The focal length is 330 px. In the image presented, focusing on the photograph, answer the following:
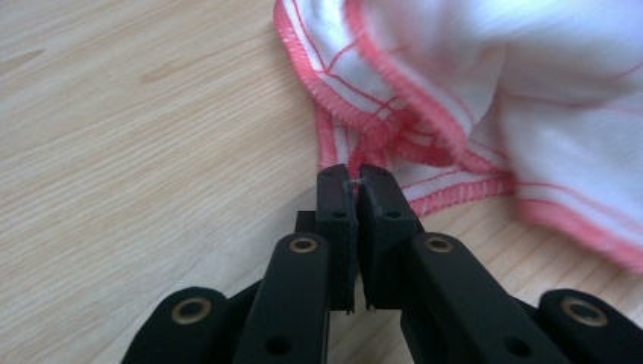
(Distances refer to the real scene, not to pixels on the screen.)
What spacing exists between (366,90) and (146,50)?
0.115m

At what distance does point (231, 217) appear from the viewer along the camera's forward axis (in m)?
0.116

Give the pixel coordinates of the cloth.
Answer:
(469, 75)

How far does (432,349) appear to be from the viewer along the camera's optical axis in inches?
2.41

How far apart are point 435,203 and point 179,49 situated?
14.0cm

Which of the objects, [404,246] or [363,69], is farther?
[363,69]

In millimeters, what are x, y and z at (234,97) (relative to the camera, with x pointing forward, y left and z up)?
(142, 38, 37)

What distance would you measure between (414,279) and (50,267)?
4.75 inches

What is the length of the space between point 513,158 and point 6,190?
0.602ft

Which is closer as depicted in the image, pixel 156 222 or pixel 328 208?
pixel 328 208

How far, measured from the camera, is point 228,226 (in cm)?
11.5

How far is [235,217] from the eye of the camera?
11.6 centimetres

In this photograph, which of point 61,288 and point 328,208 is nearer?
point 328,208

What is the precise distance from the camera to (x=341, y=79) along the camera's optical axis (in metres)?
0.122

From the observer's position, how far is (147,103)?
14.4cm

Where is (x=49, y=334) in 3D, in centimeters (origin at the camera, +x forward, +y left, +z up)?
(10.2, 8.5, -4.7)

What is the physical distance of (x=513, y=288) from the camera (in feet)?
0.325

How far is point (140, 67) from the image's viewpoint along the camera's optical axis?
0.510 feet
